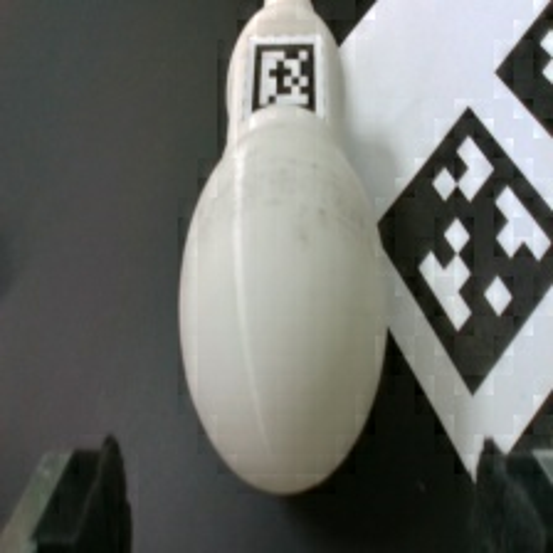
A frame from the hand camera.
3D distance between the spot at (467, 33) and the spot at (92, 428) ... 17.6 centimeters
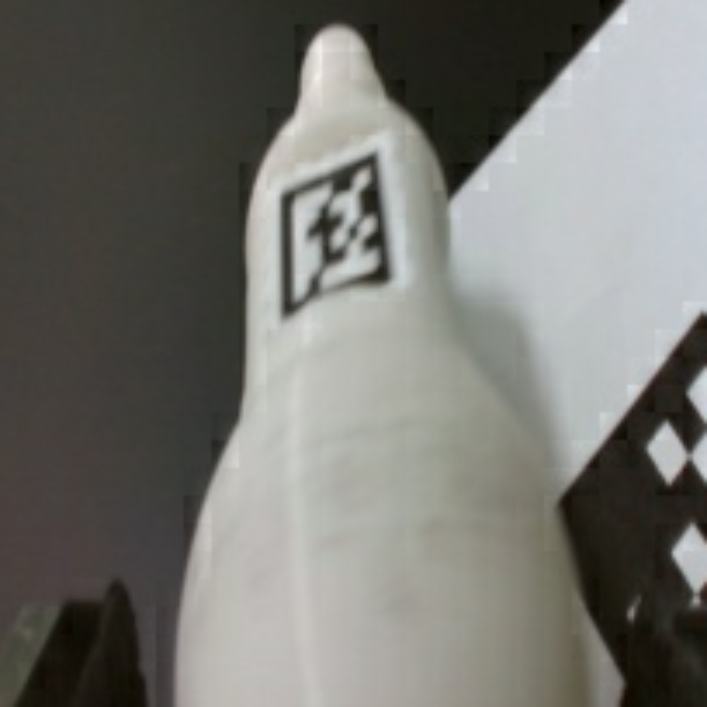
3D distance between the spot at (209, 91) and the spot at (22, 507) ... 8.4 centimeters
